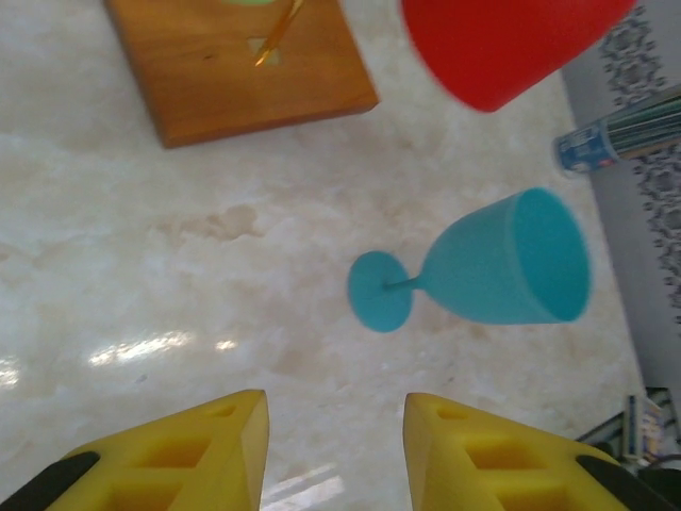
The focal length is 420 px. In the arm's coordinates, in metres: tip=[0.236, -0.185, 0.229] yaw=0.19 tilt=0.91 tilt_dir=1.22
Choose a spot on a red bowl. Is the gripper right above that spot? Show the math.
Red bowl: at (487, 50)
Where the gripper would land: (147, 390)
Error right in the picture ≈ 0.080 m
Error up in the picture ≈ 0.145 m
Picture right, in the arm's axes = (cos(yaw), sin(yaw)) = (cos(0.19), sin(0.19)) = (0.982, 0.189)
Picture up, in the arm's axes = (-sin(yaw), cos(yaw)) = (-0.189, 0.982)
Move = error right × picture right + error up × picture up = 0.080 × (0.982, 0.189) + 0.145 × (-0.189, 0.982) = (0.051, 0.158) m
Goal = tip + move = (0.236, -0.185) + (0.051, 0.158) = (0.287, -0.027) m
Distance to move = √(0.051² + 0.158²) = 0.166 m
Lined up (within 0.02 m)? 0.166 ≥ 0.02, so no
